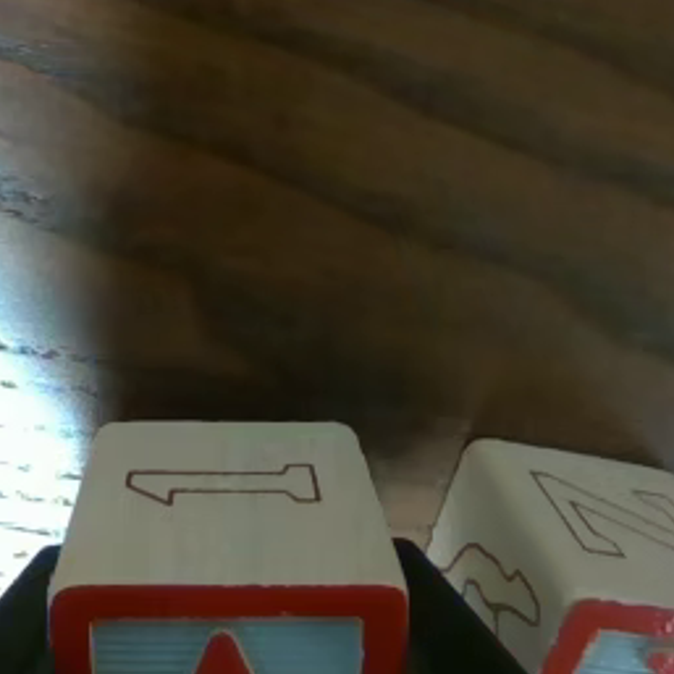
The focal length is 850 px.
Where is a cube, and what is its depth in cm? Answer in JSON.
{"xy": [226, 588], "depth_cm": 7.3}
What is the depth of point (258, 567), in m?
0.076
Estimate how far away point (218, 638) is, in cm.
7.4
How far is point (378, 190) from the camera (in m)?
0.099
